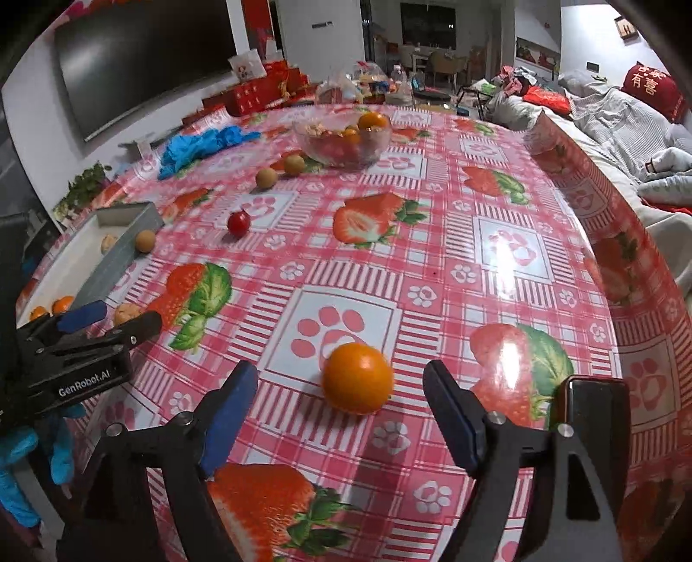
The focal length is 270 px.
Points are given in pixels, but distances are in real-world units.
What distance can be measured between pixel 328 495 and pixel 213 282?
17.5 cm

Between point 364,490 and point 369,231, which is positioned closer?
point 364,490

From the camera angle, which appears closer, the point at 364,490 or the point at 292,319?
the point at 364,490

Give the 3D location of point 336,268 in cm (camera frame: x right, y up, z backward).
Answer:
(-0.2, 2.0, -19.6)

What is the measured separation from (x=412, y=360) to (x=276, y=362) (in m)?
0.081

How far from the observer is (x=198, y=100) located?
171.7 centimetres

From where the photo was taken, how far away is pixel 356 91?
1.939 ft

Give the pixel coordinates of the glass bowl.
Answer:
[342, 138]

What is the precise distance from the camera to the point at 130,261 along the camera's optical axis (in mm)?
235

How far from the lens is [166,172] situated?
1.233ft

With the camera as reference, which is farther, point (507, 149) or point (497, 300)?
point (507, 149)

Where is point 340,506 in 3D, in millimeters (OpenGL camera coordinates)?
(1, -104, -102)

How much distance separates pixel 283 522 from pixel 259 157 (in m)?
0.425

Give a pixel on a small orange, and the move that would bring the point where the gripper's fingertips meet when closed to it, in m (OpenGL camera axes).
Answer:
(357, 377), offset (0.007, 0.001, 0.017)

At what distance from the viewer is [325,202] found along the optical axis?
10.01 inches

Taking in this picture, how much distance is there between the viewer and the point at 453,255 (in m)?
0.195

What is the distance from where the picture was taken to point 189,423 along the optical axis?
0.067m

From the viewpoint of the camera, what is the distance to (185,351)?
164 mm

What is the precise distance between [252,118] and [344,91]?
0.959 feet
